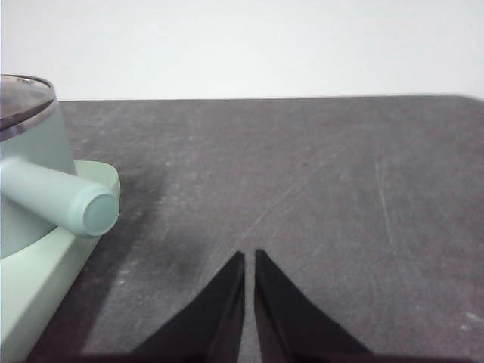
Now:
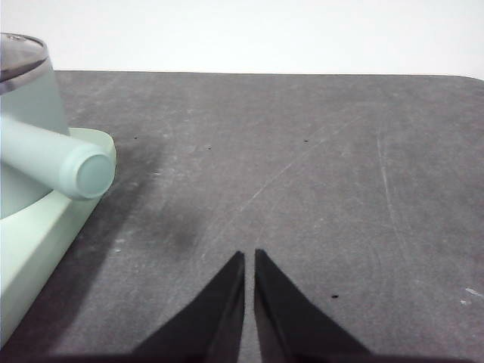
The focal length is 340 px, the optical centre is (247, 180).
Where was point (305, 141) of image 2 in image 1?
[305, 165]
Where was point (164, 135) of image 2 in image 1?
[166, 163]
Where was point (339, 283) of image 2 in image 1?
[341, 311]
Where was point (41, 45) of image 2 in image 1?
[49, 86]
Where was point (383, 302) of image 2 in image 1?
[384, 329]
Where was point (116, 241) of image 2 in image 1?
[121, 273]
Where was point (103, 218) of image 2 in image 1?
[107, 249]
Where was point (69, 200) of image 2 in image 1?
[74, 237]
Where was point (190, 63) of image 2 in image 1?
[192, 90]
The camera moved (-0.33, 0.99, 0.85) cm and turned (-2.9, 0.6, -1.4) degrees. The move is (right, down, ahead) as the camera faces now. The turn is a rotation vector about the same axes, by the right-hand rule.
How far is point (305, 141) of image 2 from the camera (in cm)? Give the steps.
Same point in image 1: (305, 165)
Lens distortion: small
Without the rotation = (305, 165) rotated by (2.9, -0.6, 1.4) degrees = (302, 149)
Disparity in y = 149 - 141 = 8 px, too small to triangulate
Depth by eye ≈ 44.3 cm
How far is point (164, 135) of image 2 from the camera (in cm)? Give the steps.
Same point in image 1: (166, 163)
Lens distortion: small
Without the rotation = (166, 163) rotated by (2.9, -0.6, 1.4) degrees = (163, 144)
Disparity in y = 144 - 135 = 9 px, too small to triangulate
Depth by eye ≈ 45.3 cm
